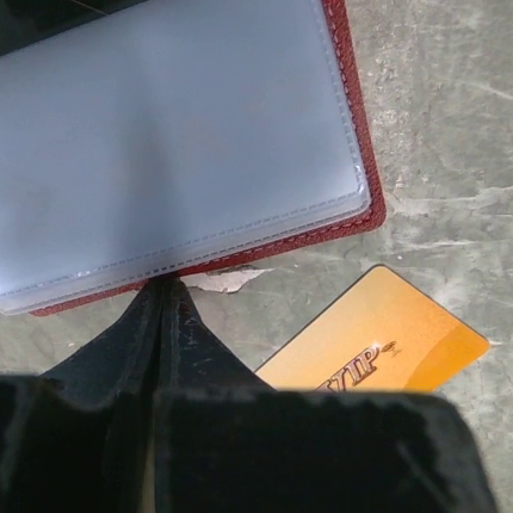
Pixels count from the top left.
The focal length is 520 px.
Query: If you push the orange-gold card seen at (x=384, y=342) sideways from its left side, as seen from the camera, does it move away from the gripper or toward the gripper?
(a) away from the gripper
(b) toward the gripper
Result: a
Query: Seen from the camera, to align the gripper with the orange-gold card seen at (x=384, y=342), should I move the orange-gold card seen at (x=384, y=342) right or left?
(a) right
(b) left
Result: b
